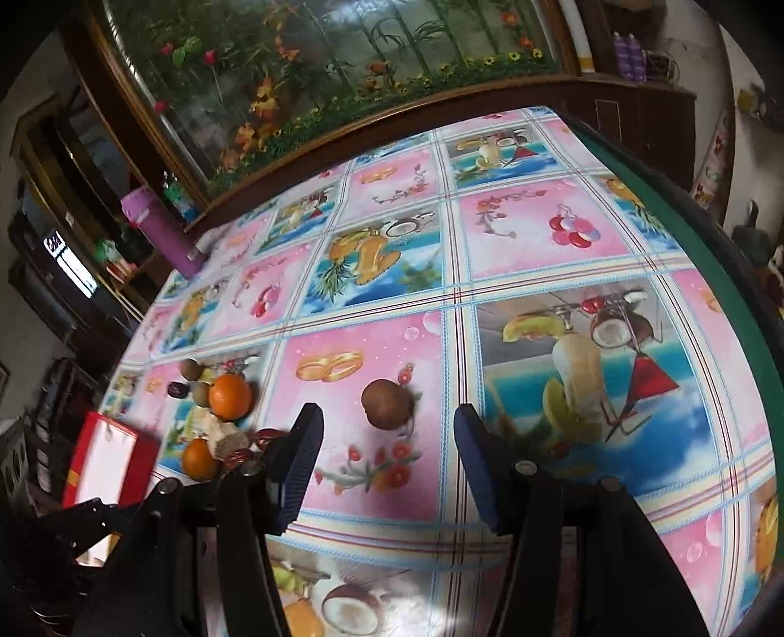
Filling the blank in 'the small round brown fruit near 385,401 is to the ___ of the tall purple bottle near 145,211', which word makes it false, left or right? left
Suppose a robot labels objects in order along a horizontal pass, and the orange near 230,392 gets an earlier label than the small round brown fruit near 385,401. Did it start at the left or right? left
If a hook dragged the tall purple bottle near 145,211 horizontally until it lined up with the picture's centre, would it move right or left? right
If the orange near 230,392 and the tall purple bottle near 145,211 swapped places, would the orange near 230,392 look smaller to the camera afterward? yes
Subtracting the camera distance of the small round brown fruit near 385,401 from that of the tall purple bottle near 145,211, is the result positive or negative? positive
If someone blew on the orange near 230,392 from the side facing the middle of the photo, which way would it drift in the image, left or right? left
